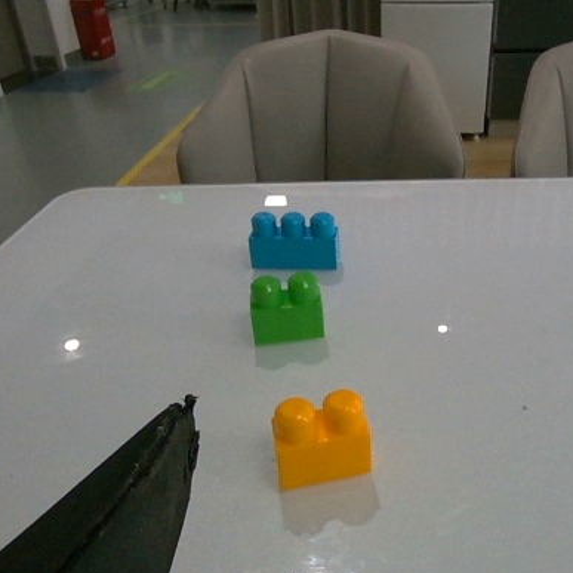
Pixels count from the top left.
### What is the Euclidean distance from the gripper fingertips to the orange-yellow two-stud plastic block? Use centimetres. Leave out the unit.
29.8

